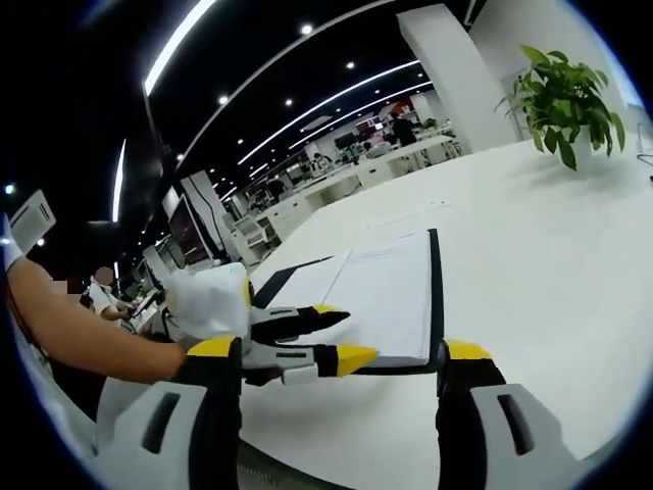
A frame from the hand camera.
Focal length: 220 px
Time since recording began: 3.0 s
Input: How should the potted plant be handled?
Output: Hold it by its pot and keep it upright so the leaves aren't damaged.
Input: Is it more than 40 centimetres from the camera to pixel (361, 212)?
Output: yes
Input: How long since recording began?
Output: It has been 3.0 s since recording began.
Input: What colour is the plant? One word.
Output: Green
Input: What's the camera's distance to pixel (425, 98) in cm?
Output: 511.9
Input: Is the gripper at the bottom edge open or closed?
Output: The gripper is open, with its two jaws wide apart.
